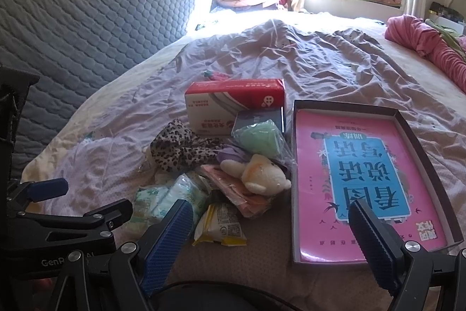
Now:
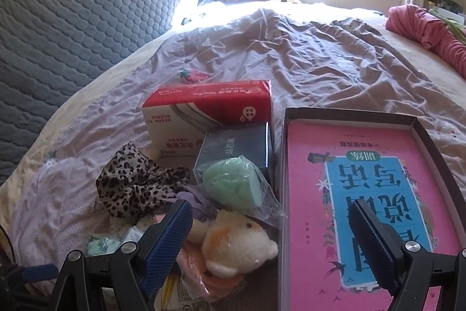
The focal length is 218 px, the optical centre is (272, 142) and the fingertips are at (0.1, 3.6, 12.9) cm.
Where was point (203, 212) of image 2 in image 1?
[241, 158]
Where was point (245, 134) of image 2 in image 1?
[266, 114]
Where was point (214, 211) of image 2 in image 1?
[249, 157]
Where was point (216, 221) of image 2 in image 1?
[251, 161]
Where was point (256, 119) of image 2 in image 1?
[273, 105]
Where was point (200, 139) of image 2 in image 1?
[230, 120]
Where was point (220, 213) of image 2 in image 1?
[254, 156]
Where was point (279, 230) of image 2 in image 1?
[291, 174]
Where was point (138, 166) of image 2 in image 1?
[185, 134]
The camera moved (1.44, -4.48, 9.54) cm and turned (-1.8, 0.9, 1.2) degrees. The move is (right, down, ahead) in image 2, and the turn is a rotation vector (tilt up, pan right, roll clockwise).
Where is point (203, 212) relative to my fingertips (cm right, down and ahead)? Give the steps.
Match in image 1: (241, 158)
Lens distortion: too large to triangulate
Estimated depth: about 16.2 cm
Right of the camera: about -5.5 cm
Down from the camera: about 5.6 cm
From the fingertips = (right, down, depth) - fingertips = (-5.5, 5.6, 16.2) - (0.1, 3.6, 12.9) = (-5.6, 2.0, 3.3) cm
Between the fingers? no
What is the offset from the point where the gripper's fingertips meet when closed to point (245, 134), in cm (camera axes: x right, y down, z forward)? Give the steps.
Match in image 1: (266, 114)
Lens distortion: small
Corrected for the turn = (266, 114) rotated by (1.8, -0.9, -1.2) degrees = (262, 107)
Disparity in y = 107 - 134 = -27 px
Pixels from centre = 107 - 142 = -35 px
Depth = (focal length * move down - pixels from centre * move ahead) / disparity = (218 * (-4.48) - (-35) * 9.54) / (-27) = (-976.64 - (-333.9)) / (-27) = -642.74 / (-27) = 23.8 cm
Right of the camera = (x - centre x) * depth / focal length = (245 - 272) * 23.8 / 218 = -2.9 cm
Down from the camera = (y - centre y) * depth / focal length = (134 - 142) * 23.8 / 218 = -0.9 cm
From the fingertips = (right, down, depth) - fingertips = (-2.9, -0.9, 23.8) - (0.1, 3.6, 12.9) = (-3.0, -4.5, 10.9) cm
Between the fingers? no
